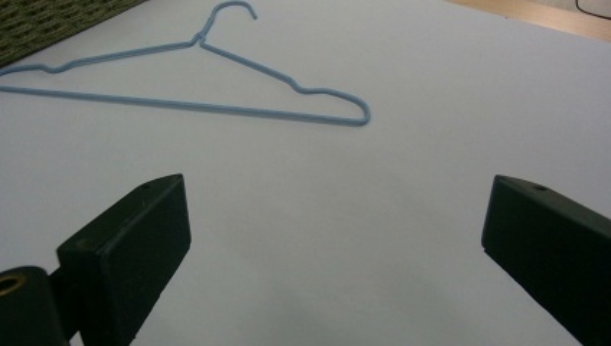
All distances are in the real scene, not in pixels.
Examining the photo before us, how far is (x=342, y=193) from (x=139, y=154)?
0.17m

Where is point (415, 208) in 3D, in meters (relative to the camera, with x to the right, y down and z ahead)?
(0.079, 0.025, 0.223)

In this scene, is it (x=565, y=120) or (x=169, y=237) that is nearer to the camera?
(x=169, y=237)

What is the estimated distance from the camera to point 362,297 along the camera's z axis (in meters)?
0.19

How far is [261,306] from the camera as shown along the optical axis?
187 mm

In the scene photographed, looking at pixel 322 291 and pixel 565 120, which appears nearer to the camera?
pixel 322 291

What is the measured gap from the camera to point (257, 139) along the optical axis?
0.27m

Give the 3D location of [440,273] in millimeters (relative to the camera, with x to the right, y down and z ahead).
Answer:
(85, 63, 195)

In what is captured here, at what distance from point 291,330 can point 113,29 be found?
15.86 inches

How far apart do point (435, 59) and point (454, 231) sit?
19.4 cm

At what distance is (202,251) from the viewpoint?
20.9cm

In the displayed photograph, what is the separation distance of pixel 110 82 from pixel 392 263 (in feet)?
1.05

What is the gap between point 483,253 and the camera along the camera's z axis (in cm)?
20.2

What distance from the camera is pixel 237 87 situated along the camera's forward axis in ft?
1.01

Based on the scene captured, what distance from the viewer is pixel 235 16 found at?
38.6 cm

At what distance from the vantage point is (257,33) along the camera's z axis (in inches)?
14.23
